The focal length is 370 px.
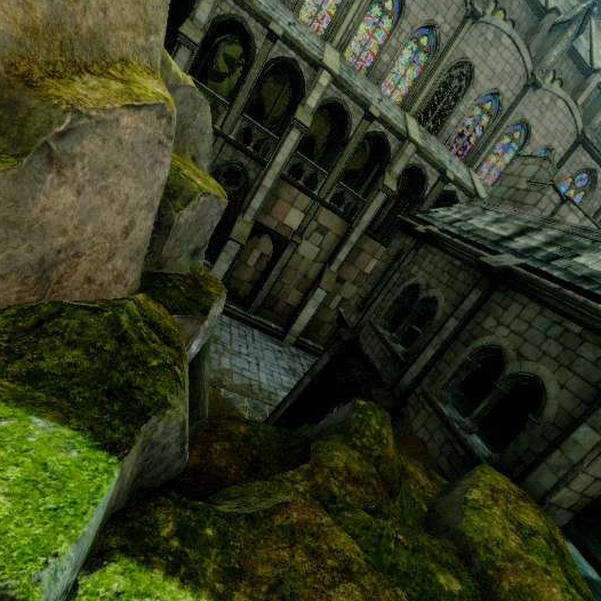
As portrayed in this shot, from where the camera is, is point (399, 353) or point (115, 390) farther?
point (399, 353)

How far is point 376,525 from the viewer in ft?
11.9

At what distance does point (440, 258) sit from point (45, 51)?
9.92 meters

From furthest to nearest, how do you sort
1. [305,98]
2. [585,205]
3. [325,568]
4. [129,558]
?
[585,205], [305,98], [325,568], [129,558]

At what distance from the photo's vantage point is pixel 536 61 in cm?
2373

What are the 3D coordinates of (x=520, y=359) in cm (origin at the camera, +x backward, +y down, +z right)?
(-719, 120, 442)

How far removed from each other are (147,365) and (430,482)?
5.24 metres

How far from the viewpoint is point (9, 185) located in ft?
8.50

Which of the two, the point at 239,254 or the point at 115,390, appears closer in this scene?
the point at 115,390

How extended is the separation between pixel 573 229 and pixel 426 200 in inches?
562

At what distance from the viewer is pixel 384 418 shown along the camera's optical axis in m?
5.84

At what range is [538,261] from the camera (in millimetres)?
8231

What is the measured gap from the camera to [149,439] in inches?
85.7

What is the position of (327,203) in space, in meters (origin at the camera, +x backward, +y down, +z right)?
(-21.40, -5.52, 1.58)

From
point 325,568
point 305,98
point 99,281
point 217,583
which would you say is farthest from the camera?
point 305,98

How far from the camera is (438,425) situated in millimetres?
8141

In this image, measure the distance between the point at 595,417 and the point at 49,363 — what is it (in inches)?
279

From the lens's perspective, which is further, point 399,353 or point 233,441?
point 399,353

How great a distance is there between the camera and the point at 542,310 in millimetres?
7274

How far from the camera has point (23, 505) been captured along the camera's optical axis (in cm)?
136

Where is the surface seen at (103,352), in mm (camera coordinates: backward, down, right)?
(-2042, 294, -1090)

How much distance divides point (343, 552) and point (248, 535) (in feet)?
2.58

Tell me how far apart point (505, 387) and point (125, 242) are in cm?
729
